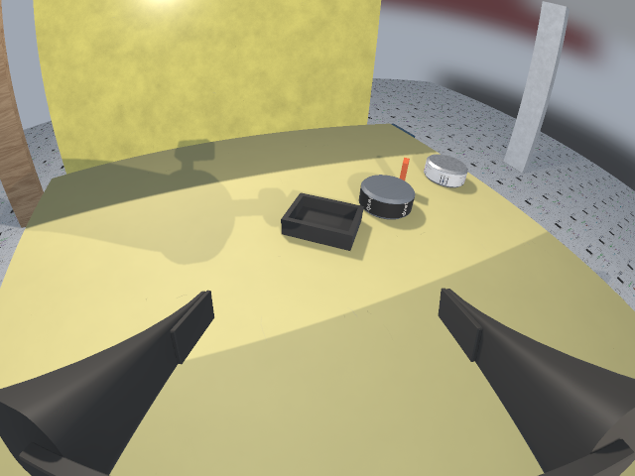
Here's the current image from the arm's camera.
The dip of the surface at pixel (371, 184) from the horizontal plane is 1 deg.
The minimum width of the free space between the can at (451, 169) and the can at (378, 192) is 102 millimeters.
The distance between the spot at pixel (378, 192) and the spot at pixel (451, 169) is 196 millimeters.
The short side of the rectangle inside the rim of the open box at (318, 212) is 58 millimeters.
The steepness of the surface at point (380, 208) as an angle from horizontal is 90 deg.
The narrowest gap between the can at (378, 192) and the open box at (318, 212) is 19 millimeters.
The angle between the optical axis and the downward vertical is 52 deg.
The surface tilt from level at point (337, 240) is 90 deg.
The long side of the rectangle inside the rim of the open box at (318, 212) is 81 millimeters.
